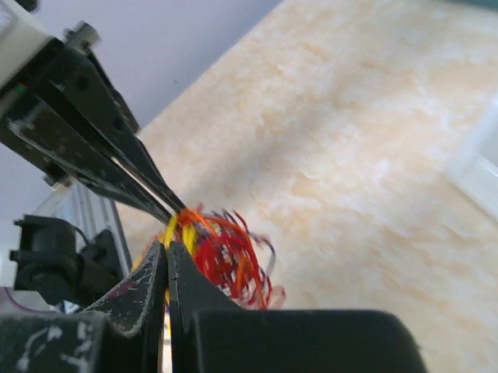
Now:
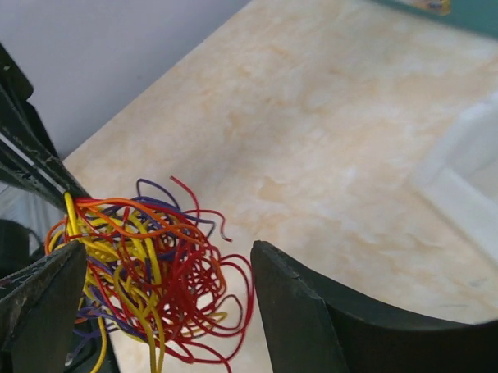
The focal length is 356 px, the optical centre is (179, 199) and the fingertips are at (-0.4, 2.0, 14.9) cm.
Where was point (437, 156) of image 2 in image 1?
[470, 145]
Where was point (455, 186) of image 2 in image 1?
[490, 175]
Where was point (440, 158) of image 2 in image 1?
[472, 147]
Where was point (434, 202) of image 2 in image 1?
[469, 192]
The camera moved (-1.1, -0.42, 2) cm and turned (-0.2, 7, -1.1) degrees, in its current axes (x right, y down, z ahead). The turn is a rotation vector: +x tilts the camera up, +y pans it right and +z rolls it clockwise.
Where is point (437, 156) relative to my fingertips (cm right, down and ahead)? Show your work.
Same point in image 1: (470, 145)
Lens distortion: small
Without the rotation = (470, 145) rotated by (0.2, -7, 1.1) degrees = (405, 153)
Disparity in x = 405 - 437 = -32 px
Pixels from centre = 405 - 179 = 226 px
Depth = (focal length * move right - pixels from centre * move ahead) / disparity = (356 * (-1.1) - 226 * 2) / (-32) = (-391.6 - 452) / (-32) = -843.6 / (-32) = 26.4 cm
Right of the camera: about 19.4 cm
Down from the camera: about -3.2 cm
Offset = (right, down, depth) - fingertips = (19.4, -3.2, 26.4) - (-0.4, 2.0, 14.9) = (19.8, -5.2, 11.5) cm
Is that point where the fingertips would close? no
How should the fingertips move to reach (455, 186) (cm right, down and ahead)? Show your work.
Same point in image 1: (490, 175)
Lens distortion: small
Without the rotation = (490, 175) rotated by (0.2, -7, 1.1) degrees = (421, 181)
Disparity in x = 421 - 455 = -34 px
Pixels from centre = 421 - 179 = 242 px
Depth = (focal length * move right - pixels from centre * move ahead) / disparity = (356 * (-1.1) - 242 * 2) / (-34) = (-391.6 - 484) / (-34) = -875.6 / (-34) = 25.8 cm
Right of the camera: about 20.3 cm
Down from the camera: about -0.9 cm
Offset = (right, down, depth) - fingertips = (20.3, -0.9, 25.8) - (-0.4, 2.0, 14.9) = (20.7, -2.9, 10.9) cm
Is that point where the fingertips would close? no
